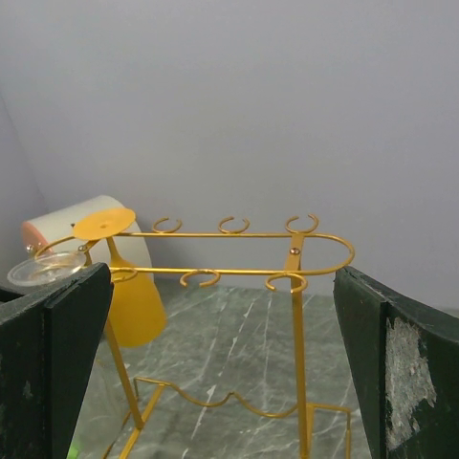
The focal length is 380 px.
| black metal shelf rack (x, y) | No black metal shelf rack visible |
